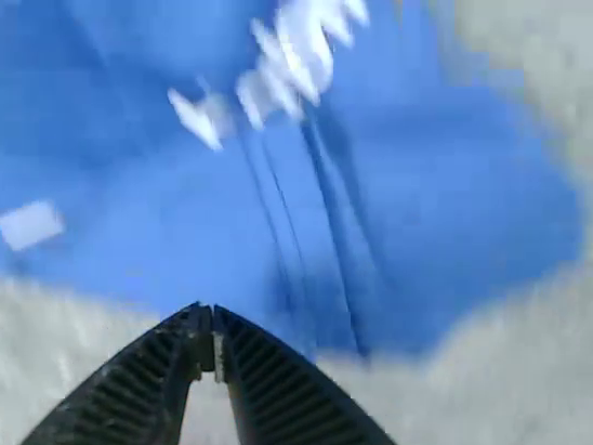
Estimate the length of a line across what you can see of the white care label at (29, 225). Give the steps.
Physical size ~ 1.3 cm
Opposite edges: (22, 207), (37, 243)
Size in the image = sqrt((37 - 22)**2 + (243 - 207)**2) = 39 px
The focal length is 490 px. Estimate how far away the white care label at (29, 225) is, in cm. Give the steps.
Distance = focal length * physical size / size in the image = 490 * 1.3 / 39 = 16.3 cm
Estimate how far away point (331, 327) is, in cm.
18.8
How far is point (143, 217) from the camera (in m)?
0.17
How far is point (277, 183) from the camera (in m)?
0.16
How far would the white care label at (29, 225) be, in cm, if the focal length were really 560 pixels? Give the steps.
Distance = focal length * physical size / size in the image = 560 * 1.3 / 39 = 18.7 cm
